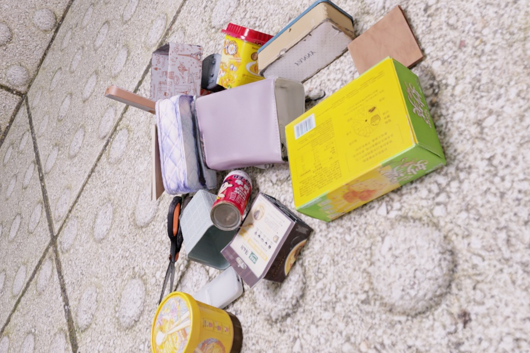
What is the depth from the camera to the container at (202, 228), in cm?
98.3
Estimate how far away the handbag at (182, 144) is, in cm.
105.1
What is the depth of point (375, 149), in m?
0.739
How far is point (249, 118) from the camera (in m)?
0.916
